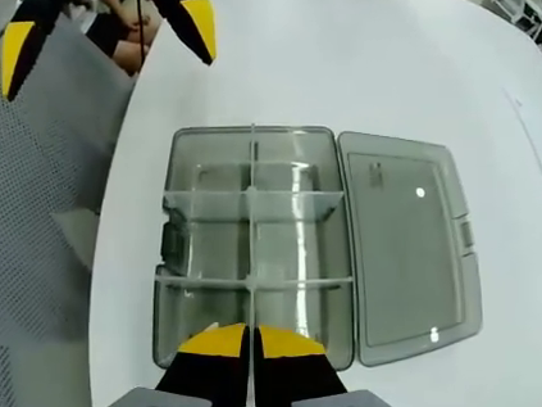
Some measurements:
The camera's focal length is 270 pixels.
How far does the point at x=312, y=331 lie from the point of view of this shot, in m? About 0.179 m.
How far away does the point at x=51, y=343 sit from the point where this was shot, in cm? Roughly 14.7 cm from the viewpoint.
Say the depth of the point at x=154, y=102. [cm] 25.7 cm or so.
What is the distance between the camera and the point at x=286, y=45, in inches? 11.7 in.
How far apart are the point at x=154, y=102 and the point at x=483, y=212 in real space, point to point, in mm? Close to 370 mm.
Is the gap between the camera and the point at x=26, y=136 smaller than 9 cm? no
